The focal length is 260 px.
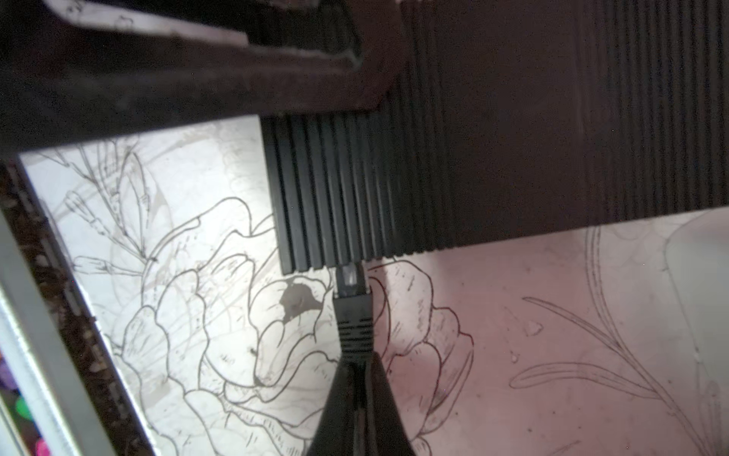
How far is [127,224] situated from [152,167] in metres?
0.02

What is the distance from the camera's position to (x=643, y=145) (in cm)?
7.4

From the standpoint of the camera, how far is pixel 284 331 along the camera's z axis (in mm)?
99

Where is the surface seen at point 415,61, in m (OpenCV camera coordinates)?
(0.015, -0.040, 0.069)

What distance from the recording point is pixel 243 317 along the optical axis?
9.8 cm

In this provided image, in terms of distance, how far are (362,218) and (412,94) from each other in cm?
3.4

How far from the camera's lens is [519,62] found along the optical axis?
71 mm

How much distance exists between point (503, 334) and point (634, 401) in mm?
64

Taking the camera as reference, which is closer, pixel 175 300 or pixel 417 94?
pixel 417 94

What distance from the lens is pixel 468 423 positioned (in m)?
0.10

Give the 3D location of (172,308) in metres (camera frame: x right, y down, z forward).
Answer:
(-0.070, 0.031, 0.097)

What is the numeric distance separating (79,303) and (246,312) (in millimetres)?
67

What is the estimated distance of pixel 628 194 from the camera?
0.07 m

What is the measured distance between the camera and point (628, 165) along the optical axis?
2.94 inches

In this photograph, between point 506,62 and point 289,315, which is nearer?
point 506,62

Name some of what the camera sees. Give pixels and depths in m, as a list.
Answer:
- black ribbed rectangular switch box (493,138): 0.071 m
- black moulded network plug (351,303): 0.081 m

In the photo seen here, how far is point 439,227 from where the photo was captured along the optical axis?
7.2cm
